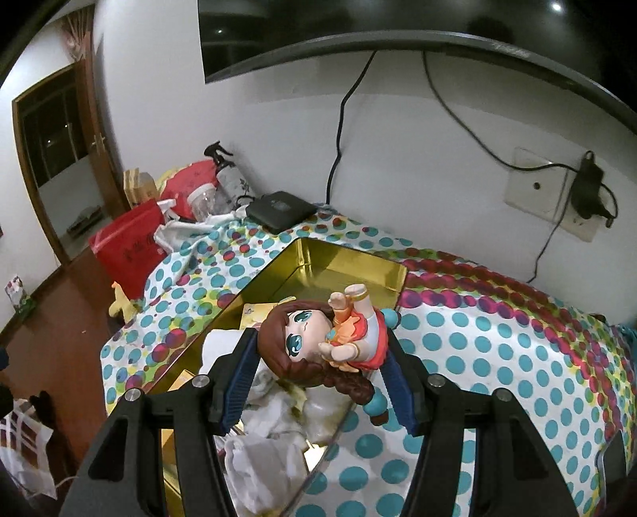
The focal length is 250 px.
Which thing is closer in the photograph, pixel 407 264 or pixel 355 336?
pixel 355 336

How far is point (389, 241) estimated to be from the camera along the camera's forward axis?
1.303 feet

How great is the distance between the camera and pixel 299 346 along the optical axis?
10.2 cm

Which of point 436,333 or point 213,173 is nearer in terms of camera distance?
point 436,333

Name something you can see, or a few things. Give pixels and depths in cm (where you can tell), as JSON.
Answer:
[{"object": "dotted cloth", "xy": [498, 358], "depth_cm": 21.6}, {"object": "open gold tin", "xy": [350, 255], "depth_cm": 30.6}, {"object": "small doll", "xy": [303, 338], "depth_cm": 10.3}, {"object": "wall socket", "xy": [553, 199]}]

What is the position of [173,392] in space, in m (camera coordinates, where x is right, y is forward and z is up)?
(-0.054, 0.072, -0.046)

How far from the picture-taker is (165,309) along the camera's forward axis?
31.1 cm

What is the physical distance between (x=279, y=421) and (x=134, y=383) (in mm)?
206

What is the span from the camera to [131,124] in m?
0.838

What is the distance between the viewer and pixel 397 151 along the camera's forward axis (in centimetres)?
32.7

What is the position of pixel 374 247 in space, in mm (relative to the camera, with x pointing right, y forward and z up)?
(91, 390, 37)

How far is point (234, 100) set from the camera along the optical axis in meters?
0.430

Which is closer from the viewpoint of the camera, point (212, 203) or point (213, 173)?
point (212, 203)

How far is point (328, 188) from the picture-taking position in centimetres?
44.1

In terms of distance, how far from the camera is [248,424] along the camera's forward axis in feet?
0.539

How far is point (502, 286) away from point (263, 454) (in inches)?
14.75

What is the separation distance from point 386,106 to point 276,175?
0.943 feet

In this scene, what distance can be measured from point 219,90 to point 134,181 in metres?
0.293
